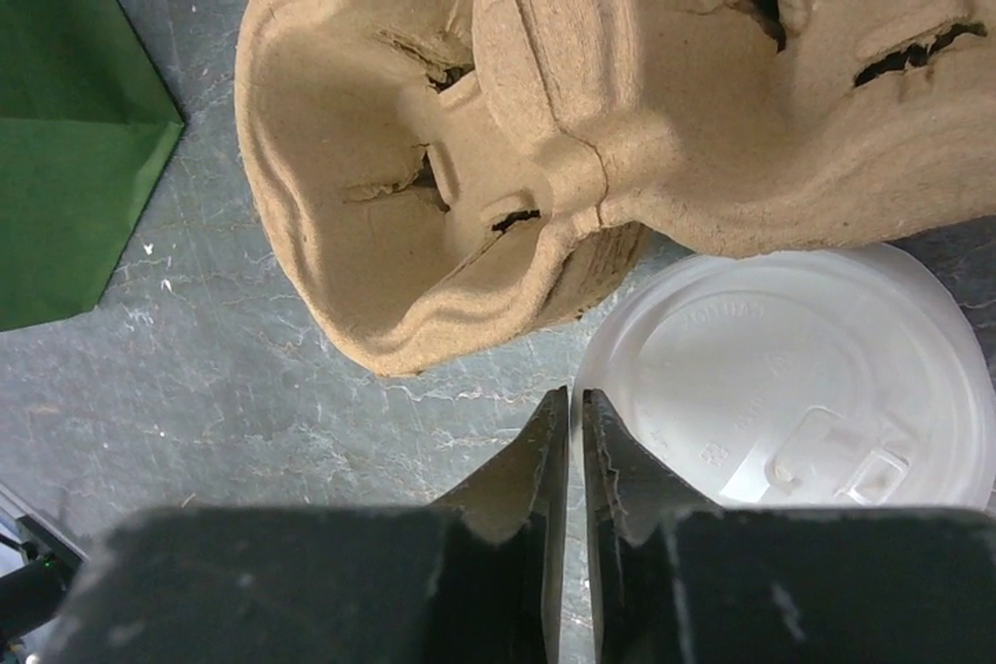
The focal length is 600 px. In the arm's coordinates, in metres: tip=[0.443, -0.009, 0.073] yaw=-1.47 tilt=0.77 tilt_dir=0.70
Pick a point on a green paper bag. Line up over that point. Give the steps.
Green paper bag: at (89, 118)
Where the gripper would land: (603, 381)
Error right in the image ~ -0.267 m
Error up in the image ~ 0.077 m
Image right, in the arm's axes = (cos(yaw), sin(yaw)) = (cos(-1.47), sin(-1.47)) = (0.101, -0.995)
Image up, in the arm's axes = (-sin(yaw), cos(yaw)) = (0.995, 0.101)
Move = error right * image right + error up * image up = -0.267 * (0.101, -0.995) + 0.077 * (0.995, 0.101) = (0.050, 0.273) m
New position = tip + move = (0.443, -0.009) + (0.050, 0.273) = (0.493, 0.264) m
Length of the move = sqrt(0.050**2 + 0.273**2) = 0.278 m
Lined up before the move (within 0.02 m)? 0.278 >= 0.02, so no
